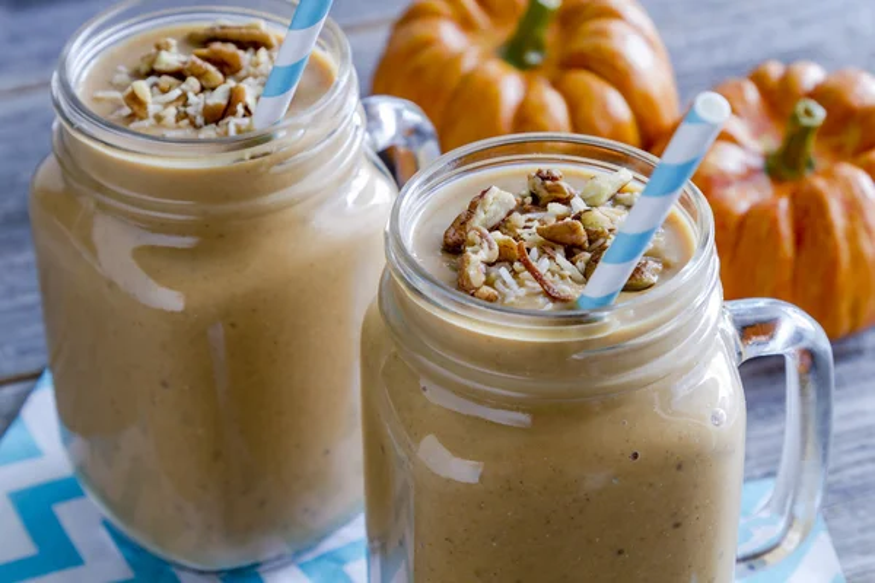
From the camera's viewpoint, the farther of the paper straw at pixel (656, 198) and the mason jar handle at pixel (798, 430) is the mason jar handle.
Looking at the chopped pecan at pixel (235, 35) and the jar rim at pixel (516, 314), the camera sits closer to the jar rim.
Along the camera's viewing axis, the pumpkin smoothie at pixel (210, 292) is 0.502 m out.
Depth-wise, of the surface at (277, 242) and the surface at (846, 472), the nearer is the surface at (277, 242).
